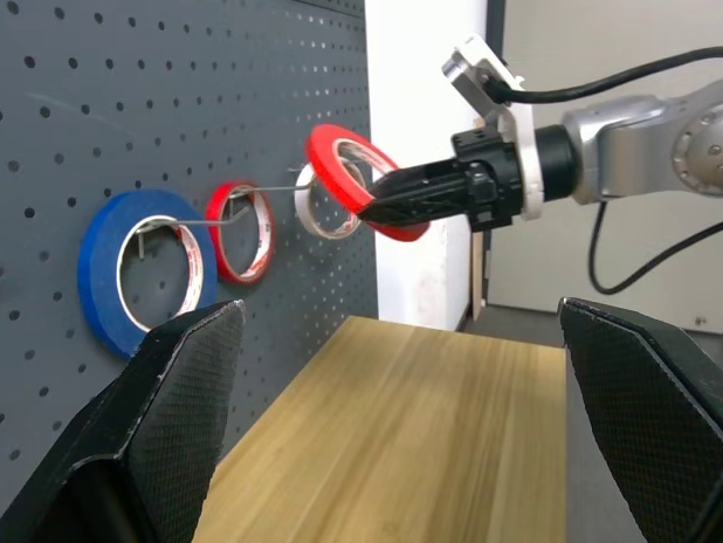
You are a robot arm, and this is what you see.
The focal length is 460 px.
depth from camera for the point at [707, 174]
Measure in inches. 11 inches
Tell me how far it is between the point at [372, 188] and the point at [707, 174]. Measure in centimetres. 21 centimetres
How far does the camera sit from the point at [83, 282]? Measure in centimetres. 27 centimetres
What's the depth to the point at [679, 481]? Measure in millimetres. 65 millimetres
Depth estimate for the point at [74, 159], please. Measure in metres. 0.27 metres
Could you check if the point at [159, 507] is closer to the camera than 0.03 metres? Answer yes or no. no
